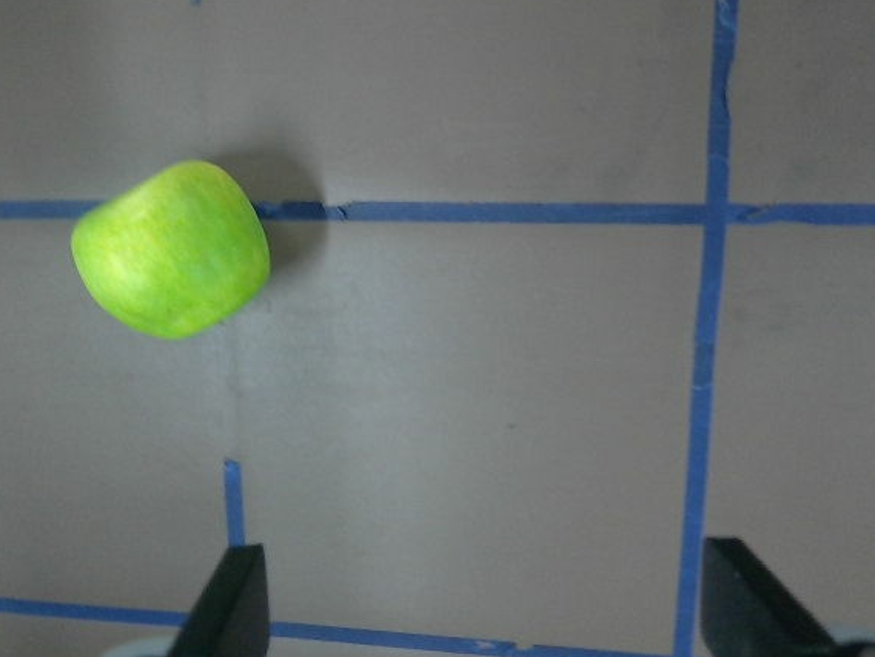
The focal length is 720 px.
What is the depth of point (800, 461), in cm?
35.2
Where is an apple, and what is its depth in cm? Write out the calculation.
Position in the image: (171, 256)
Edge pixels: (94, 299), (253, 211)
Size in the image = √((253 − 94)² + (299 − 211)²) = 182 px
True size ≈ 7.7 cm
Depth = focal length × true size ÷ size in the image = 720 × 7.7 ÷ 182 = 30.5 cm
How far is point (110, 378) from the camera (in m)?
0.397
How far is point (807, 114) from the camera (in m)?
0.321
